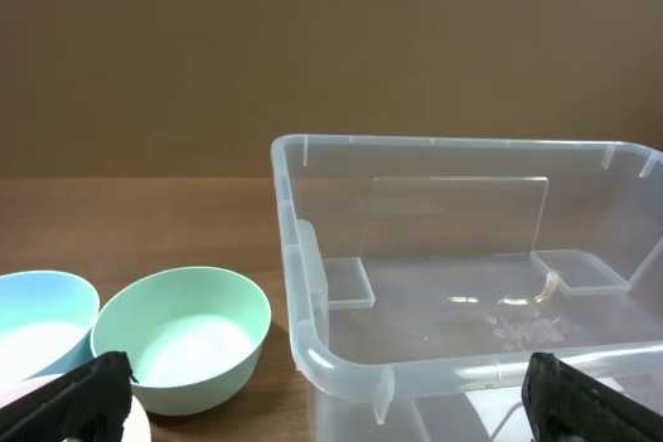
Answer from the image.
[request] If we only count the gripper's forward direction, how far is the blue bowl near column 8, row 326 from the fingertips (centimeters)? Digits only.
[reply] 17.7
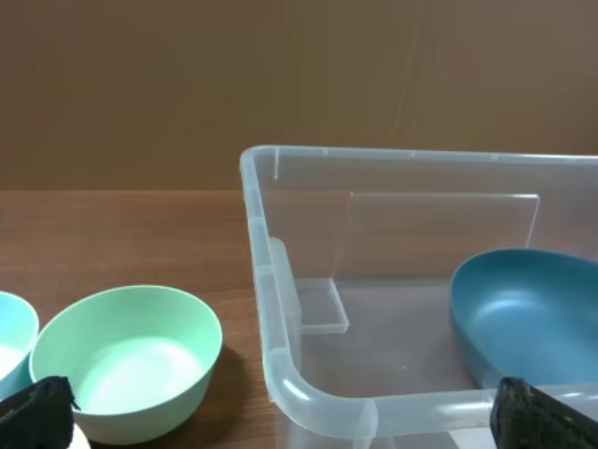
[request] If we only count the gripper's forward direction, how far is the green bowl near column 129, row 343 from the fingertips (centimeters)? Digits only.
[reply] 20.0
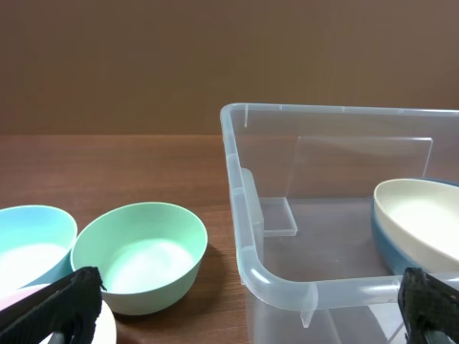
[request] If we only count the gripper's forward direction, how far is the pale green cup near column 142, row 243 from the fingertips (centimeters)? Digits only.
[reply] 20.0
